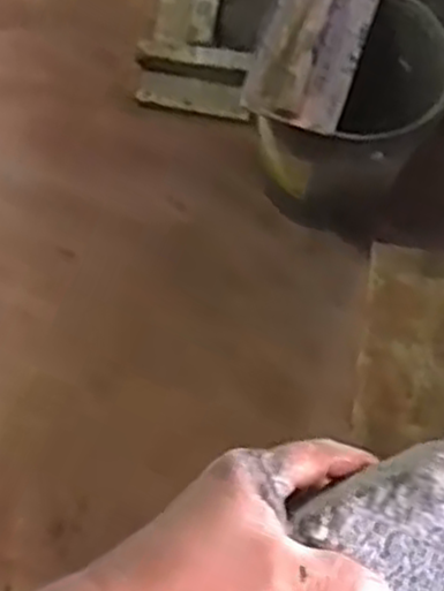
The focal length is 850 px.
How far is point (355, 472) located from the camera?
1.362ft

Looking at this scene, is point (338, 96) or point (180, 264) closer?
point (338, 96)

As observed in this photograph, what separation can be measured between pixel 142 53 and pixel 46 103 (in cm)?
20.3

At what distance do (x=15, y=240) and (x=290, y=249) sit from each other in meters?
0.467

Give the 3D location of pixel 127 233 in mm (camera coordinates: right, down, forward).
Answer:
(-159, -104, 1459)

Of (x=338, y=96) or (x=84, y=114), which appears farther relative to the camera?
(x=84, y=114)

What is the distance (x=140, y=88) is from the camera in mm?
1660

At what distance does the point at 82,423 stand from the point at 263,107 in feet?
1.899

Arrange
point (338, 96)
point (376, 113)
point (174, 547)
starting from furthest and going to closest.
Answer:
point (376, 113), point (338, 96), point (174, 547)

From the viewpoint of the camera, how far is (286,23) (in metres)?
1.336

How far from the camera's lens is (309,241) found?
1.523 metres

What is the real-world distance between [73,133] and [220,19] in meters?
0.378

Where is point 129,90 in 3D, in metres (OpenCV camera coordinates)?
(-0.173, -0.385, 1.654)

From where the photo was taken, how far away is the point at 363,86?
1450 mm

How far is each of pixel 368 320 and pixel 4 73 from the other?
822 millimetres

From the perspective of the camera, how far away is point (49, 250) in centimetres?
140.8

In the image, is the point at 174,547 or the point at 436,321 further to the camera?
the point at 436,321

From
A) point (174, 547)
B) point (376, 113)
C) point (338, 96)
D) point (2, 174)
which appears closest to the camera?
point (174, 547)

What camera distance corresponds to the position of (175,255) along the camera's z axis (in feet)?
4.818

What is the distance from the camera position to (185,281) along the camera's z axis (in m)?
1.454

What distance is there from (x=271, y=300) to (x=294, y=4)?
0.472 m

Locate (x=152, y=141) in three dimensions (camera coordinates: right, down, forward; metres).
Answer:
(-0.129, -0.287, 1.631)

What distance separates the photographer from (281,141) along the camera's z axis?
1415 millimetres
